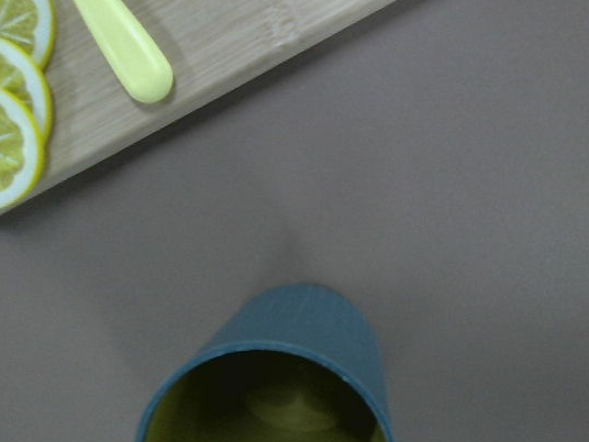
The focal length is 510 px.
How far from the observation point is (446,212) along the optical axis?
0.23 m

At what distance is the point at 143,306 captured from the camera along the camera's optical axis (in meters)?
0.26

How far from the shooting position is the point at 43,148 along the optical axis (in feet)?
0.76

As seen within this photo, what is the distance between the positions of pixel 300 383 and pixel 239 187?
9.8cm

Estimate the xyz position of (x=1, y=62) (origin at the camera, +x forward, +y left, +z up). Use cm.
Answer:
(22.6, 12.8, 7.0)

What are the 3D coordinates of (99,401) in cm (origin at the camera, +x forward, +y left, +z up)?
(26.6, 10.1, -9.4)

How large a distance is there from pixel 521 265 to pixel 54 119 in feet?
0.73

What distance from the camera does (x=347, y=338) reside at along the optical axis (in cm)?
18.8

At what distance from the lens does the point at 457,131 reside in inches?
9.00

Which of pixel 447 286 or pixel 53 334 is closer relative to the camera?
pixel 447 286

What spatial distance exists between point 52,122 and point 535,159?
21.9 cm

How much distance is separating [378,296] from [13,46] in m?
0.20

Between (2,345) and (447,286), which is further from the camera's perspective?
(2,345)

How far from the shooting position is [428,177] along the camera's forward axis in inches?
9.16

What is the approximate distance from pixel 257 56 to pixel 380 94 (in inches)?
2.28

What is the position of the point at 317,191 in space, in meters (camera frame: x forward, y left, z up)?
(0.240, -0.011, 0.014)

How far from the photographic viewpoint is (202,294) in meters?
0.25

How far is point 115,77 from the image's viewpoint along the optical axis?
22.9 centimetres

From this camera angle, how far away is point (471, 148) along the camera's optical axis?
0.23m

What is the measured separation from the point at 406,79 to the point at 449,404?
0.15 metres
